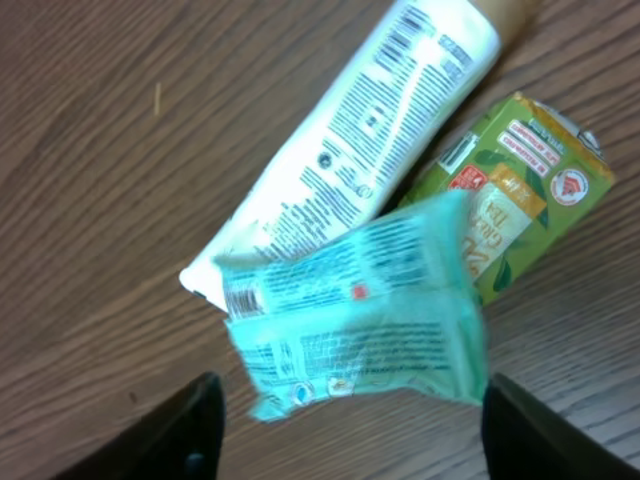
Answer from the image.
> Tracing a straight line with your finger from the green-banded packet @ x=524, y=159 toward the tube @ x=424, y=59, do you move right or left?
left
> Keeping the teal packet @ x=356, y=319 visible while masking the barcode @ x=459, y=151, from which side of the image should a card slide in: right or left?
right
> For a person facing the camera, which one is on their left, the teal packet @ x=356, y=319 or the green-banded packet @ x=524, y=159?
the green-banded packet
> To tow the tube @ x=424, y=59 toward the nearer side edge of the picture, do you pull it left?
no
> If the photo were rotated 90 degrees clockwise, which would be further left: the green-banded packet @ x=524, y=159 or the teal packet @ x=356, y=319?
the teal packet
